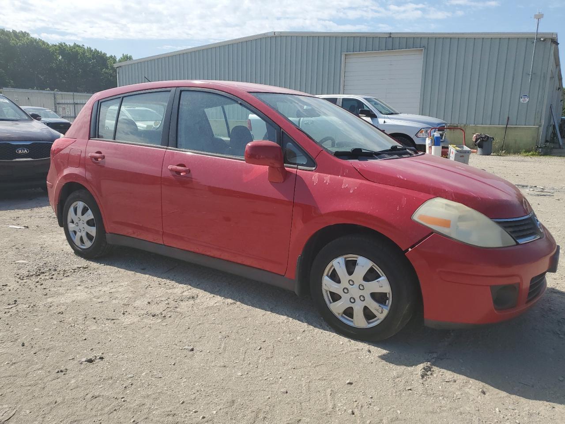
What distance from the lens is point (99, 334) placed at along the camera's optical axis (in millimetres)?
3025

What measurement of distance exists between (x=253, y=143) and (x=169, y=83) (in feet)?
4.44

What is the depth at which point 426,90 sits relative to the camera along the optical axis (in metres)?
18.8

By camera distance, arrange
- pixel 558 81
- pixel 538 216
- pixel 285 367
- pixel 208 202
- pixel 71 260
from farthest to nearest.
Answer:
1. pixel 558 81
2. pixel 538 216
3. pixel 71 260
4. pixel 208 202
5. pixel 285 367

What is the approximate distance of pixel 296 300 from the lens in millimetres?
3684

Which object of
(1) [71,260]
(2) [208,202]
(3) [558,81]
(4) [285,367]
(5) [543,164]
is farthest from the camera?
(3) [558,81]

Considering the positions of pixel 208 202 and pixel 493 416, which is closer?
pixel 493 416

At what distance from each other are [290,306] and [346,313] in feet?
2.19

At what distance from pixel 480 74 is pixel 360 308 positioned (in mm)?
17556

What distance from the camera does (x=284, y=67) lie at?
21.5m

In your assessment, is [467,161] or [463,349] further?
[467,161]

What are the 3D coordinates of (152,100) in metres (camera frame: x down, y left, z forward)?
(-0.97, 1.14, 4.05)

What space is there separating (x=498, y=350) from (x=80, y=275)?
3389 millimetres

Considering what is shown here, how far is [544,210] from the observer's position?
6.91m

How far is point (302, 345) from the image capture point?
294 cm

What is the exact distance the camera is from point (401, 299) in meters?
2.71

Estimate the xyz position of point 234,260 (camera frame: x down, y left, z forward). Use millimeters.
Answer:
(365, 362, 3465)

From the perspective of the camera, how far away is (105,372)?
2.58 metres

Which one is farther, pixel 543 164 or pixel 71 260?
pixel 543 164

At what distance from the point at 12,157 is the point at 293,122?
589cm

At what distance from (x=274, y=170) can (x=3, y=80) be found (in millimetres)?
89363

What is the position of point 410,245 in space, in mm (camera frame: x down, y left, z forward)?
(191, -733, 2646)

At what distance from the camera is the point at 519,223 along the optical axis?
2.77 metres
